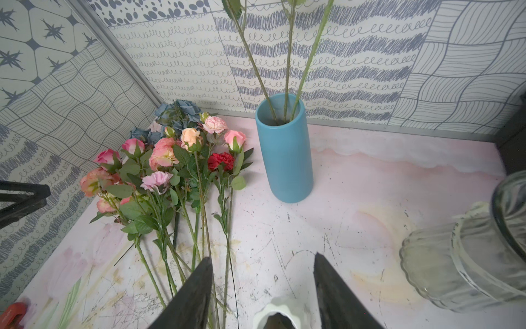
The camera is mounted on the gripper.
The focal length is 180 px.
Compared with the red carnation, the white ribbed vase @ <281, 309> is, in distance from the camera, closer.
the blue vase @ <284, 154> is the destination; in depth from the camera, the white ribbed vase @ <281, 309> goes farther
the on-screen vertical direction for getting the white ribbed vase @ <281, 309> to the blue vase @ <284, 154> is up
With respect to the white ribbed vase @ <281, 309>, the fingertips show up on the left side of the frame.
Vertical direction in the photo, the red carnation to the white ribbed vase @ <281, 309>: down.
